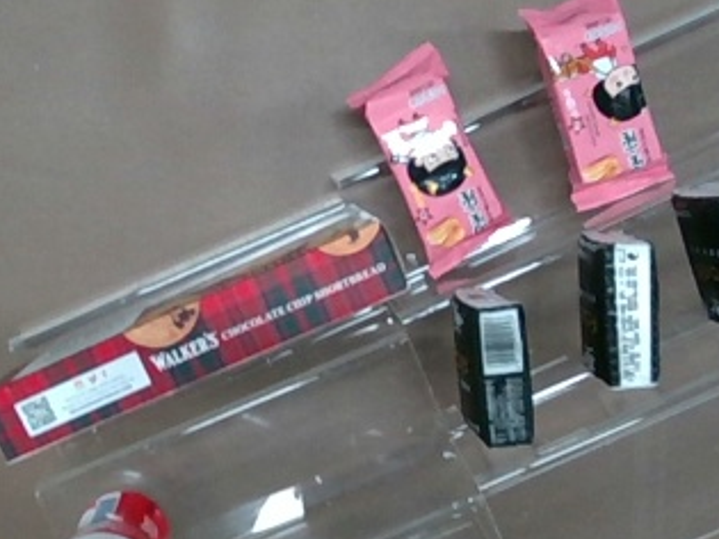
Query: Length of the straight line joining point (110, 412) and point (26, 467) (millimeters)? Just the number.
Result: 152
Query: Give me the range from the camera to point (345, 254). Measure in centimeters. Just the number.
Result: 46.5
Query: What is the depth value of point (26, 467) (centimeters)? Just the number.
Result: 57.1
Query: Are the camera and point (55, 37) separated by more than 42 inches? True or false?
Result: False.
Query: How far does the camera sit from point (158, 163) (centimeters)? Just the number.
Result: 56.2
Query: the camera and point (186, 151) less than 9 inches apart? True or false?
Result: False.
